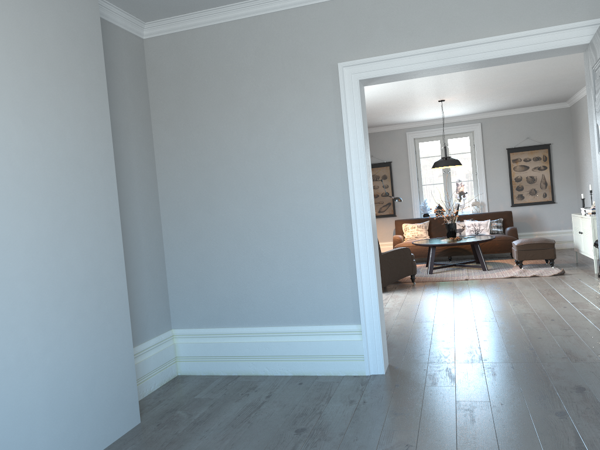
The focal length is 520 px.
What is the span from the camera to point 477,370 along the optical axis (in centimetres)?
357

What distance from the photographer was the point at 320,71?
3.69 m

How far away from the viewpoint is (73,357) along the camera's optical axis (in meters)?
2.68

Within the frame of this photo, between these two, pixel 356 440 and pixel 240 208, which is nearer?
pixel 356 440

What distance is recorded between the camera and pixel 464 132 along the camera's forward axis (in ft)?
33.8

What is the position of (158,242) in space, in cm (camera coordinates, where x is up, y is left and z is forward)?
(-17, 110, 405)

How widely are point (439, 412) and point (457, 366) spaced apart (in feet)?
2.68

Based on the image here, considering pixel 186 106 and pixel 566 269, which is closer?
pixel 186 106

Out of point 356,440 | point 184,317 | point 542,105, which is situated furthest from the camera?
point 542,105

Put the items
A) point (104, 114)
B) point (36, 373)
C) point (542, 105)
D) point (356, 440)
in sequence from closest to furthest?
1. point (36, 373)
2. point (356, 440)
3. point (104, 114)
4. point (542, 105)

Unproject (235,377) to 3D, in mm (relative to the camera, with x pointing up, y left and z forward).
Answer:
(-1168, 487, 3905)

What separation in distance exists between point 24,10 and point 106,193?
103cm

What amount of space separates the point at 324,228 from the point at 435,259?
6.81 meters

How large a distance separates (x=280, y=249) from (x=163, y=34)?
1.89 meters

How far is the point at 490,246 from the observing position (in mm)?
8970

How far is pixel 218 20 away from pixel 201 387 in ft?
8.84

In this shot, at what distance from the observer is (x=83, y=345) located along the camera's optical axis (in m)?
2.76

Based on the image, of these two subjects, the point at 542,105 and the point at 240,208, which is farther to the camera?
the point at 542,105

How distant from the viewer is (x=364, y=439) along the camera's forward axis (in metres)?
2.67

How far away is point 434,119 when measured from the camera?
10305 mm

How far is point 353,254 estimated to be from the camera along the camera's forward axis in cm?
369

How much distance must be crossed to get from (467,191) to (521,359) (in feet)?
23.2

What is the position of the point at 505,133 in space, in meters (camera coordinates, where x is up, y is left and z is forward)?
(1.70, -3.98, 10.07)
